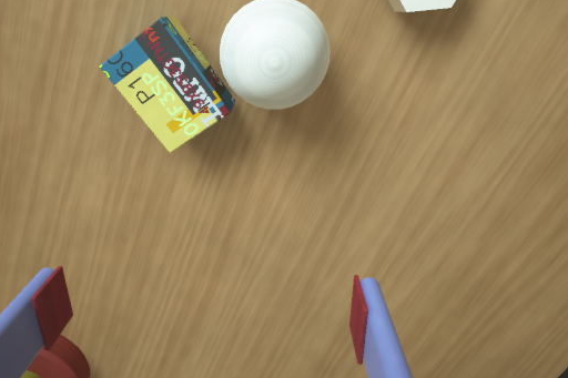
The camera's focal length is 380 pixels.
<question>As viewed from the wrist camera, by how much is the box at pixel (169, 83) above or below the gripper's line, in mm?</question>
<answer>up: 58 millimeters</answer>
<question>By how much, and which way, is the ball off to the side of the gripper, in mm?</question>
<answer>right: 22 millimeters</answer>
<question>After going 100 millimeters forward, am I still short of the ball? Return a boolean.</question>
<answer>false</answer>
<question>Specify the displacement of the fingertips to the spot at pixel (455, 18), resolved along the gripper's left-right, up-down and forward-back axes. Measure in mm.</question>
<answer>right: 123 millimeters, then up: 91 millimeters, then forward: 126 millimeters</answer>
<question>If I wanted my jaws lined up with the box, how far would I slide sideways, in mm?</question>
<answer>left: 35 millimeters</answer>
